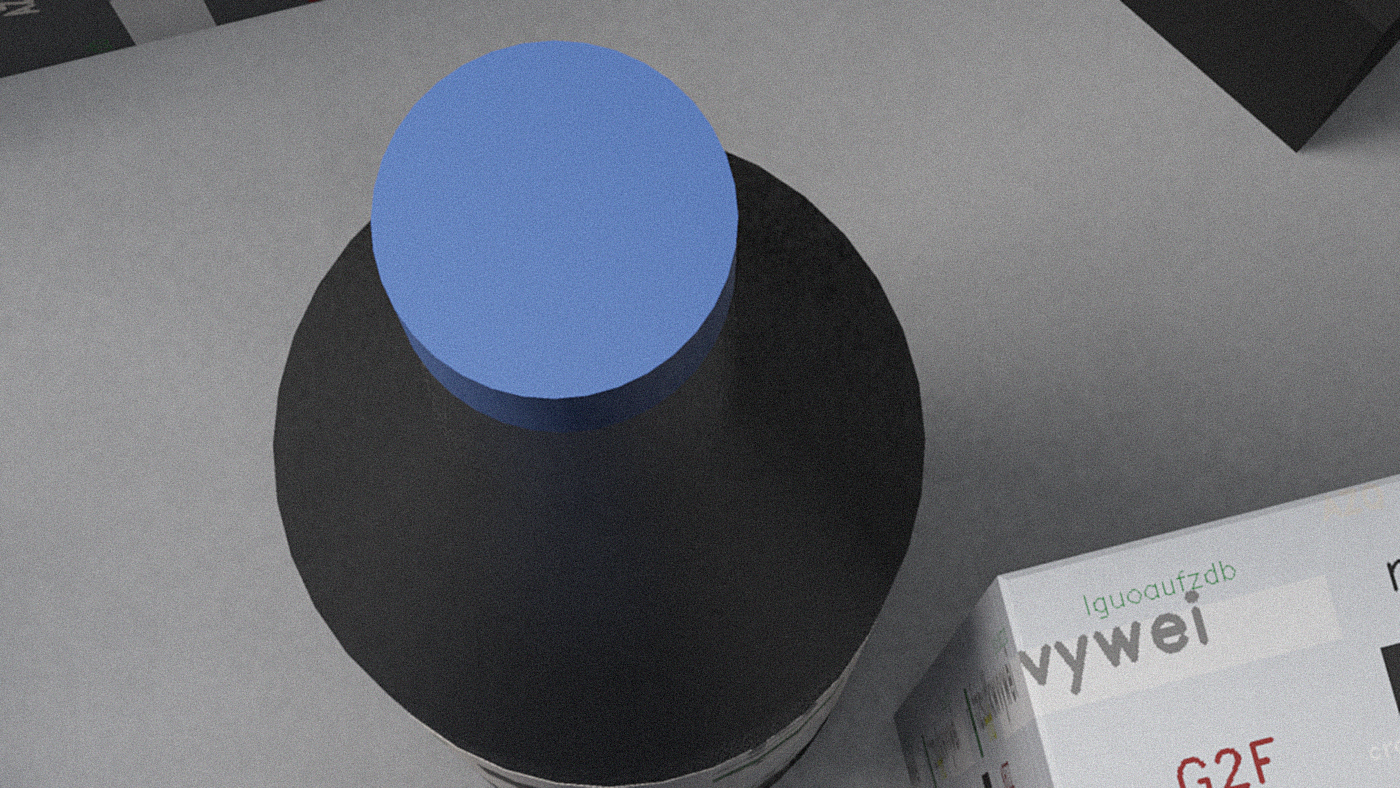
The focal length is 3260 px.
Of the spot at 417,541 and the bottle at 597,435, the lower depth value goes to the bottle at 597,435.
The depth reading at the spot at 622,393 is 0.27 m.
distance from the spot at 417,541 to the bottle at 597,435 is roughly 0.06 m
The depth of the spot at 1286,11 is 0.53 m.
